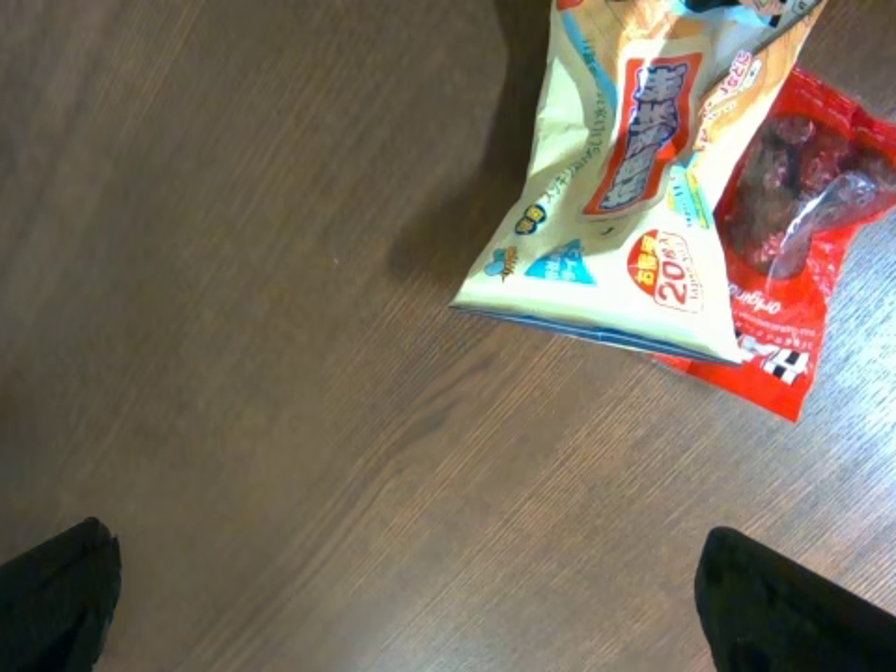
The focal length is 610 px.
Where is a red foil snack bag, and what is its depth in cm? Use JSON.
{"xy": [835, 165], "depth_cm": 28.1}
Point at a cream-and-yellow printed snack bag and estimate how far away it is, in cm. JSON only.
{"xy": [600, 269], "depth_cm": 27.3}
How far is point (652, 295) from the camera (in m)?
0.265
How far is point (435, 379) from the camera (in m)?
0.384
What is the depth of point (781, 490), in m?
0.354
